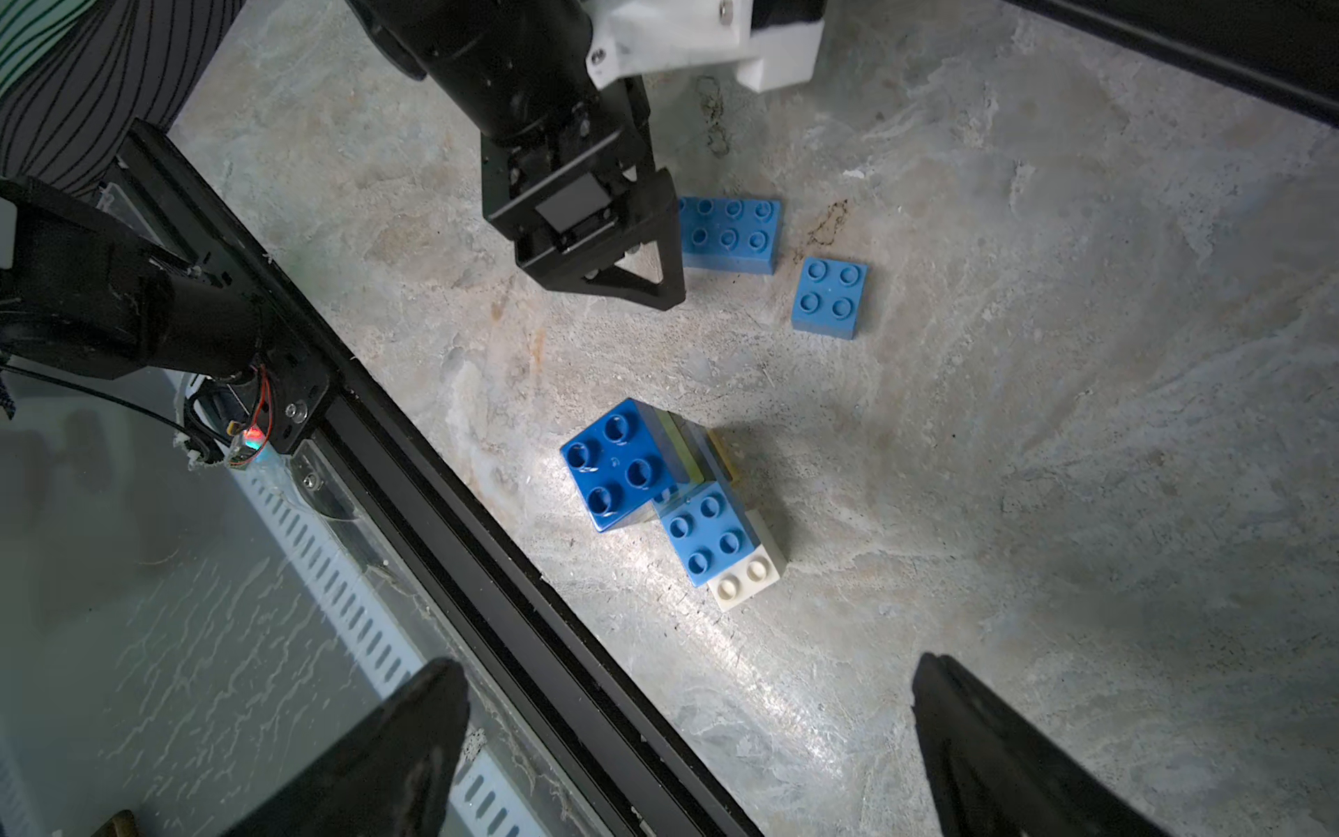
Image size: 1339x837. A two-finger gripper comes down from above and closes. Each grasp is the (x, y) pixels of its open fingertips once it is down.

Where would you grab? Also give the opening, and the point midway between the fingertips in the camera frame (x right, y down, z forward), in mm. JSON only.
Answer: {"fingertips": [[778, 294], [881, 312]], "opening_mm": 53, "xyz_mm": [77, -54, 248]}

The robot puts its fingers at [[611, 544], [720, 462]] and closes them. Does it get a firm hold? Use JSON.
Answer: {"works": true}

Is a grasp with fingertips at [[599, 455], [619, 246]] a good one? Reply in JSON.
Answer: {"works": false, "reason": "finger_hits_object"}

